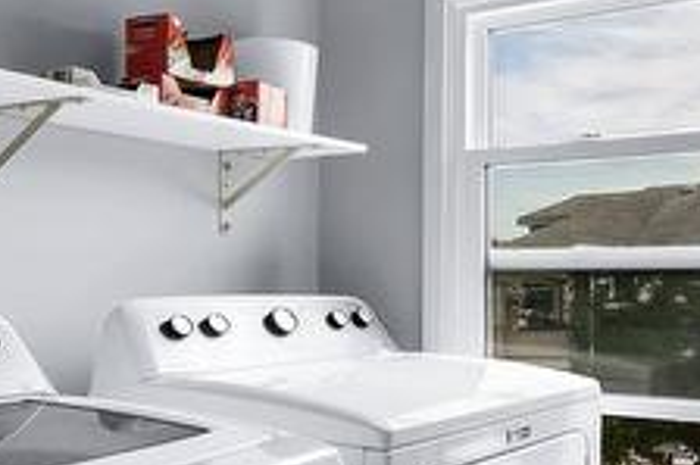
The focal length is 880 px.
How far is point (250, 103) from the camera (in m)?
2.008
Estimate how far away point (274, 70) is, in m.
2.145
